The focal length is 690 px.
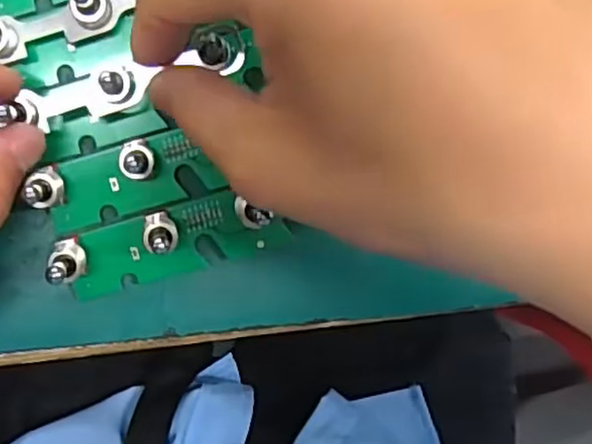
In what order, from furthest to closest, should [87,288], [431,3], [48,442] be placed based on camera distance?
[48,442] → [87,288] → [431,3]

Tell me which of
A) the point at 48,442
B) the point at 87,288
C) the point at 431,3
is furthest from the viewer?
the point at 48,442

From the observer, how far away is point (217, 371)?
0.437 meters

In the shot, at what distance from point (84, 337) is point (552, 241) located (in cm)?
16.3

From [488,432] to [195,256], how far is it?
311mm

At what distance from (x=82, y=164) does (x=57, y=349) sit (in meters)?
0.069

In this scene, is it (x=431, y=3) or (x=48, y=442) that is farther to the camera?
(x=48, y=442)

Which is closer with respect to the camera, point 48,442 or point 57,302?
point 57,302

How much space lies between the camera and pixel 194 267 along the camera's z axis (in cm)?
24.7

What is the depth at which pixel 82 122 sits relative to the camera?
0.231 meters

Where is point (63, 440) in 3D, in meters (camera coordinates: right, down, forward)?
(-0.130, 0.123, 0.369)

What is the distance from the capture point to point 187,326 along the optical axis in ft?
0.825

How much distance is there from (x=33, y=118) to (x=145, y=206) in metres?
0.051

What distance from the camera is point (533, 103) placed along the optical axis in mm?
139

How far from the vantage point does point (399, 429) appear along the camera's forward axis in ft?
1.399

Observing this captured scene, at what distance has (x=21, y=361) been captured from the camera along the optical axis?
0.237m

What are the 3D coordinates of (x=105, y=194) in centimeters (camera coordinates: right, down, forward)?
(-6.7, -1.0, 23.5)

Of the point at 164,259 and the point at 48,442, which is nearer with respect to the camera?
the point at 164,259

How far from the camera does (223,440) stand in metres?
0.378

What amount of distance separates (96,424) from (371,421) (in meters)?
0.161

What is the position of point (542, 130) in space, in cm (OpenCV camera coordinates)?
(4.3, -1.7, 13.9)

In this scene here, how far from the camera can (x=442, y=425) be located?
433 mm

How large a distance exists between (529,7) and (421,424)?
1.071ft
